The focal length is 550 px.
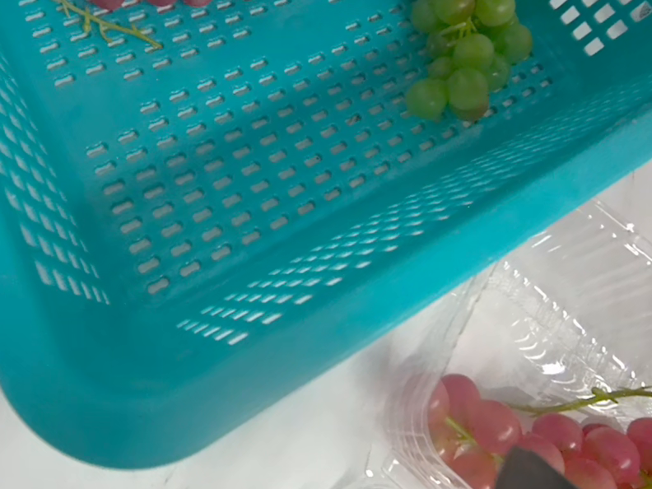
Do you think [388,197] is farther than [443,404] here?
Yes

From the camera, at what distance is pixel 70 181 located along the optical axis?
220mm

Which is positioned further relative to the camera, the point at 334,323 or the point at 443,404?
the point at 443,404

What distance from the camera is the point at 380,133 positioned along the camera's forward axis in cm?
28.0

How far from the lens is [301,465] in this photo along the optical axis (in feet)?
0.756

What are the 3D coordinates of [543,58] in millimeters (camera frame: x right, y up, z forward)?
(118, 99, 323)

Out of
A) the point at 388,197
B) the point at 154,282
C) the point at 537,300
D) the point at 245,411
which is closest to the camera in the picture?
the point at 245,411

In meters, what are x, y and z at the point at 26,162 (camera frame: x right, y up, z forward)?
(-0.098, 0.025, 0.166)

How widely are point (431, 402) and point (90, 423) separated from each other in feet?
0.491

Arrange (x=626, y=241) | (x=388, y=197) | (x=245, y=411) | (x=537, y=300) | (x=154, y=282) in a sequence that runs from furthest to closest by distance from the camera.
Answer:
(x=626, y=241)
(x=537, y=300)
(x=388, y=197)
(x=154, y=282)
(x=245, y=411)

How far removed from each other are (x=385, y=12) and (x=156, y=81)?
0.134m

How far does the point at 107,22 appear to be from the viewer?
9.62 inches

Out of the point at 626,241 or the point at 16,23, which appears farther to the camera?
the point at 626,241

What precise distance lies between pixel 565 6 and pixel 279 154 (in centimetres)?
18.0

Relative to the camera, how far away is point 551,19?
32.1 cm

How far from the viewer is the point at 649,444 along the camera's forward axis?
0.816 ft

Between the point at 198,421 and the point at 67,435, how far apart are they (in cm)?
2.7

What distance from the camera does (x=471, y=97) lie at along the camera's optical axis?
282mm

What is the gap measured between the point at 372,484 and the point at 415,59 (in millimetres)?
194

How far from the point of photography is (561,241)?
0.995 ft

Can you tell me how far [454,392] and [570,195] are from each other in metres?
0.095

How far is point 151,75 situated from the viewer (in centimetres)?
24.6

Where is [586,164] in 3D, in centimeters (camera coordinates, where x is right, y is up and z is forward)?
(7.6, 2.4, 17.9)
